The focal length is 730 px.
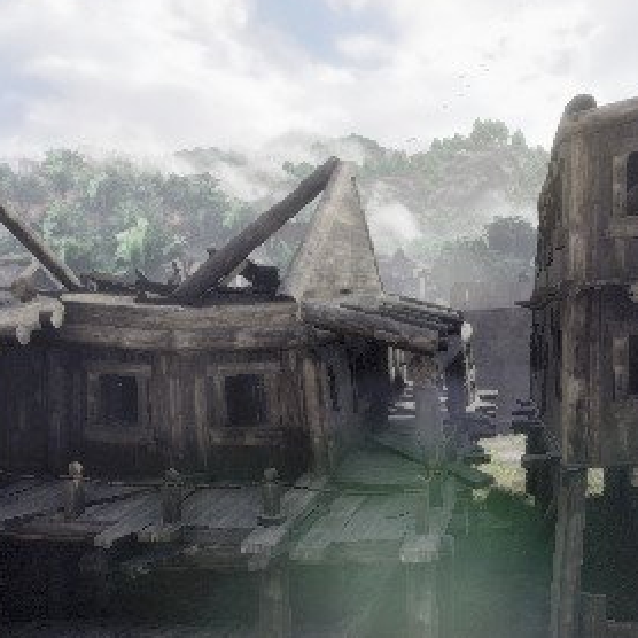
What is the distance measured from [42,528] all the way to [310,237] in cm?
671

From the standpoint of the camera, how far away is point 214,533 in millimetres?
11058

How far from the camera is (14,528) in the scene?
466 inches

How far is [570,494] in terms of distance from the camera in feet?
35.2

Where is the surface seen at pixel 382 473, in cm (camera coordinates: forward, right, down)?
(1353, 124, 288)

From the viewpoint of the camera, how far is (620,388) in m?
10.6

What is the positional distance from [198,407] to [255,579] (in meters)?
3.23

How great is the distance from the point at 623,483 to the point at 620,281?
8304 mm

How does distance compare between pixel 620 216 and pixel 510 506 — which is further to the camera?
pixel 510 506

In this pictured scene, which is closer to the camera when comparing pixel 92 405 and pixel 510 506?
pixel 92 405

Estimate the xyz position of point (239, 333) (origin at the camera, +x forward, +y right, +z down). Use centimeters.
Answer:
(1331, -127, 28)

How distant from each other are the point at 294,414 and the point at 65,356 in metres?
4.35

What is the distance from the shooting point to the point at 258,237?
54.3 feet

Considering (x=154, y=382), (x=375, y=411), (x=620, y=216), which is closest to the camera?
(x=620, y=216)

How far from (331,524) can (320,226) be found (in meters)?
6.15

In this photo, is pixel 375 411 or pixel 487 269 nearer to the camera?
pixel 375 411

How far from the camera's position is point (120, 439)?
550 inches

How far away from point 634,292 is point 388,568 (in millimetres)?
8142

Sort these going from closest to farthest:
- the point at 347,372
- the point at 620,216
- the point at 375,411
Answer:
the point at 620,216 → the point at 347,372 → the point at 375,411

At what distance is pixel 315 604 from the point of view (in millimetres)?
13072

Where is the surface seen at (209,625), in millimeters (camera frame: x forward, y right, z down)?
(13304, -1796, 5391)

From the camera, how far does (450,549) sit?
394 inches

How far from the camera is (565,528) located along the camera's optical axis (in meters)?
10.7
